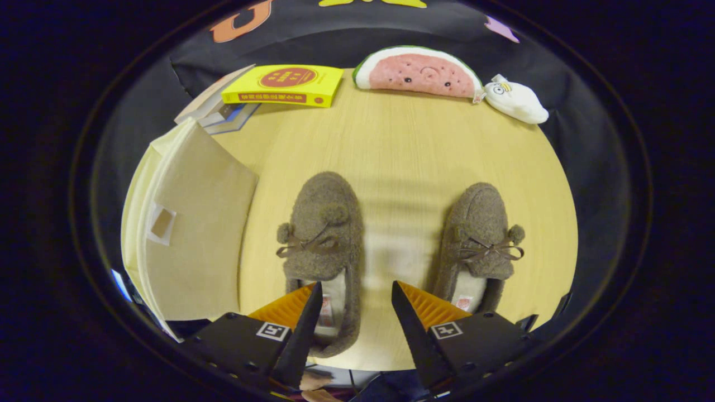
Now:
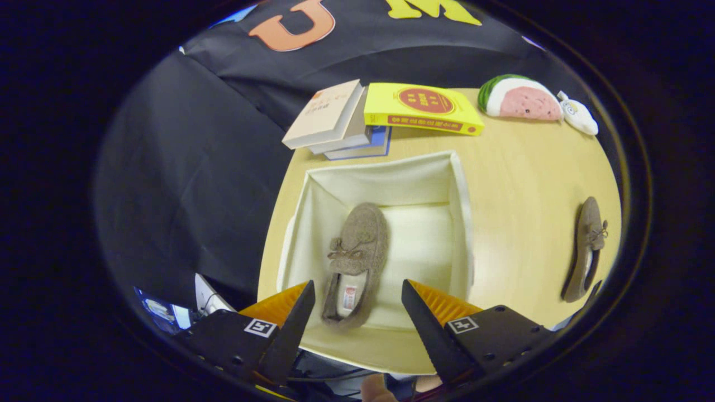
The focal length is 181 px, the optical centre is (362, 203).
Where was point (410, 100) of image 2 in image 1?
[270, 78]
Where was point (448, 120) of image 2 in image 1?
[292, 92]
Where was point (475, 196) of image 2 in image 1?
[277, 167]
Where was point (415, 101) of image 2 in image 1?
[274, 78]
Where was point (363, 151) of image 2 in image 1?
[221, 126]
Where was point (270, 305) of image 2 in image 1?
on the gripper
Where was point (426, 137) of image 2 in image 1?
[275, 112]
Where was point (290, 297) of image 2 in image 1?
on the gripper
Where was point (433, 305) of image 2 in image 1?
on the gripper
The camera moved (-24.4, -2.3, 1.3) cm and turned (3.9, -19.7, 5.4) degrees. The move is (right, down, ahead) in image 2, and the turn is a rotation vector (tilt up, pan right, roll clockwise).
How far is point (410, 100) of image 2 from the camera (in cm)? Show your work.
In image 1: (270, 78)
Lens distortion: too large to triangulate
Depth by eye ≈ 33.5 cm
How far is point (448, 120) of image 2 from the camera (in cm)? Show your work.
In image 1: (292, 92)
Lens distortion: too large to triangulate
Depth by eye ≈ 30.6 cm
